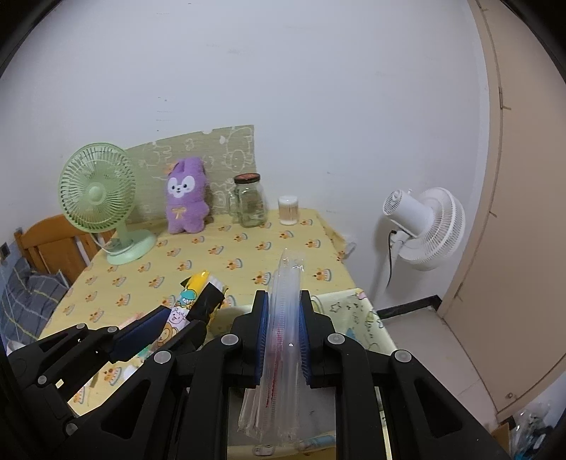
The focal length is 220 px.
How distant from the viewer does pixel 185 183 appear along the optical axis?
21.94 inches

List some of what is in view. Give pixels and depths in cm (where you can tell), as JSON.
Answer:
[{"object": "fabric bin", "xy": [357, 311], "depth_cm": 23.4}, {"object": "beige door", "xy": [523, 212]}]

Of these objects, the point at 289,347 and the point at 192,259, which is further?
the point at 192,259

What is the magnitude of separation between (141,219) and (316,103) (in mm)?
706

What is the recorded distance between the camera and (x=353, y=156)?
2.115 ft

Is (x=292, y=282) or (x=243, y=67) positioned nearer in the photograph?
(x=292, y=282)

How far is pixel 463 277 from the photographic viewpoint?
2.845ft

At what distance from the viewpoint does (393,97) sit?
54.0cm

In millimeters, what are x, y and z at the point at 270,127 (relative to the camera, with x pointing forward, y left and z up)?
(580, 31, 338)

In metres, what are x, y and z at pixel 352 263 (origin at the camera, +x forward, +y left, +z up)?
(0.862, -0.291, -0.085)

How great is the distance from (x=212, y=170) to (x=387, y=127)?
0.592 metres

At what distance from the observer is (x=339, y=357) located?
7.0cm

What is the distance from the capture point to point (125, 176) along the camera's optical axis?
38.6 cm

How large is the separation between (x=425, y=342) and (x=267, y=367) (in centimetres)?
127.9

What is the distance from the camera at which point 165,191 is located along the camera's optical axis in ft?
1.900

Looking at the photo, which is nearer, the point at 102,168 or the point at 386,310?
the point at 102,168

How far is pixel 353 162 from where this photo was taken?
0.655m

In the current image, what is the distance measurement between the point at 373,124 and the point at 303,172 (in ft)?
0.956
